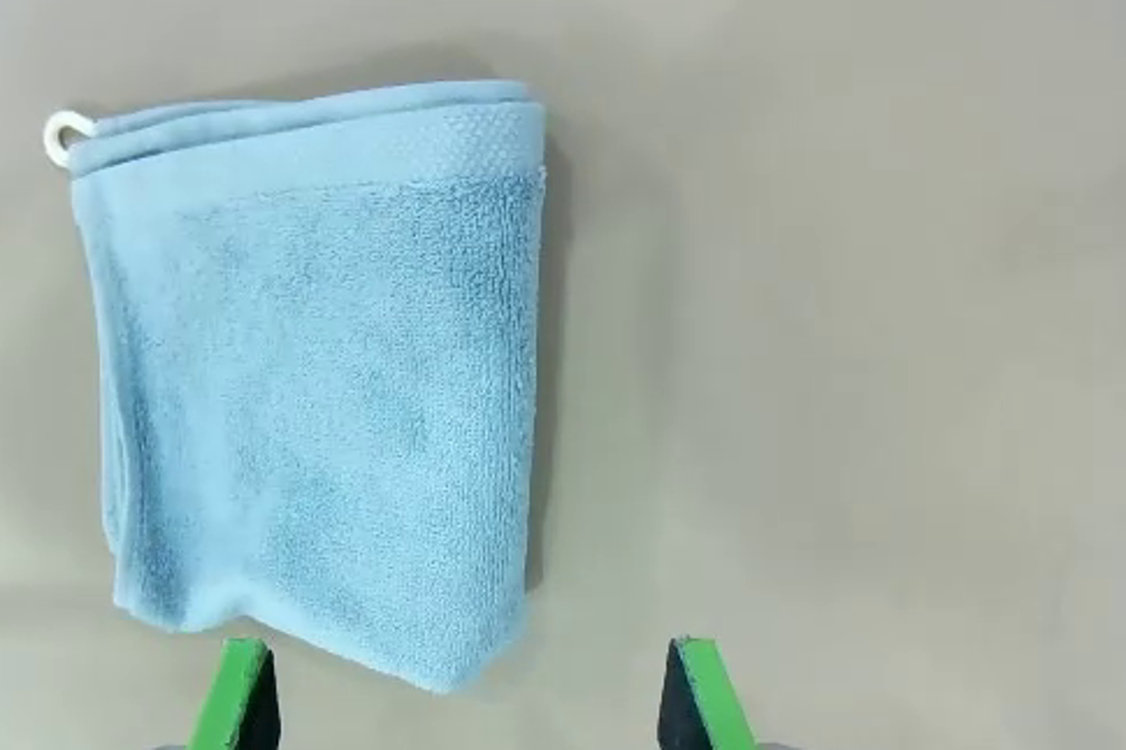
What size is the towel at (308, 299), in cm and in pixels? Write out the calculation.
Physical span ≈ 17.6 cm
Edges: (292, 101), (337, 654)
Span in the image = √((337 − 292)² + (654 − 101)²) = 555 px
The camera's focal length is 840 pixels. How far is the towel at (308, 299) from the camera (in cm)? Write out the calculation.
Distance = focal length × physical span / span in the image = 840 × 17.6 / 555 = 26.6 cm
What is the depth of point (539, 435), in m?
0.27
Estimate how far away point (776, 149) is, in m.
0.22
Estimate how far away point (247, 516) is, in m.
0.30
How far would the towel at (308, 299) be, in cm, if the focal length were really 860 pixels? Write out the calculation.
Distance = focal length × physical span / span in the image = 860 × 17.6 / 555 = 27.3 cm
